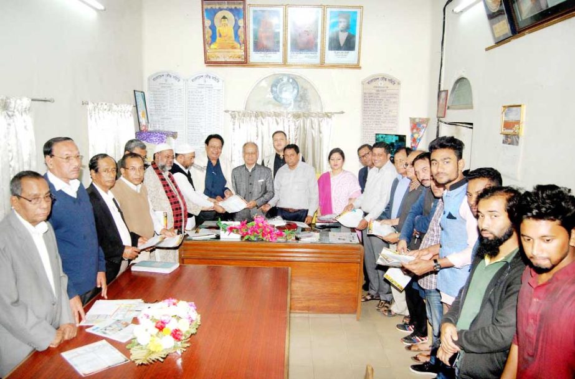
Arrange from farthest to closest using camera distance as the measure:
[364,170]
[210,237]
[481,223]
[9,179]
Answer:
[364,170] > [210,237] > [9,179] > [481,223]

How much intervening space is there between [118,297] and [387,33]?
5.78 m

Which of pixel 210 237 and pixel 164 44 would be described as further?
pixel 164 44

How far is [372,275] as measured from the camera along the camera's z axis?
4.42m

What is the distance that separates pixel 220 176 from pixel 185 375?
3.71 m

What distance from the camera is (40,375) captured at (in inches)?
69.8

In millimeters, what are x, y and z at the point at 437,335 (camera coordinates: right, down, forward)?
(1142, 1111, 2918)

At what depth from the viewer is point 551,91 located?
10.3ft

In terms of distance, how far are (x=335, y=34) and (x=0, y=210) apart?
5273 millimetres

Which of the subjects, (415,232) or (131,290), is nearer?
(131,290)

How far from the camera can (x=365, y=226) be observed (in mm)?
4312

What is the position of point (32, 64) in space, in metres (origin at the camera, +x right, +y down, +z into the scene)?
(-2.41, -1.18, 3.62)

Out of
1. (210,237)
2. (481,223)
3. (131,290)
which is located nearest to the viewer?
(481,223)

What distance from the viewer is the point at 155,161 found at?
415 centimetres

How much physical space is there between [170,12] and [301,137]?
302 centimetres

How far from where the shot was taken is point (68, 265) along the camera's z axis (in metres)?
2.58

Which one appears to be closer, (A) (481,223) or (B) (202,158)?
(A) (481,223)

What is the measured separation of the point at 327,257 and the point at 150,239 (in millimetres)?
1713

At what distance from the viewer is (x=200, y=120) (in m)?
6.64

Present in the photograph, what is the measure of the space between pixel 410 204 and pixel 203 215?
2.60 metres

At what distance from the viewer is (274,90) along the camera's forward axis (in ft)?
21.6

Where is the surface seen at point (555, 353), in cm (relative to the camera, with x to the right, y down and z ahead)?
(99, 60, 141)

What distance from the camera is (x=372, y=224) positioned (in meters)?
3.71
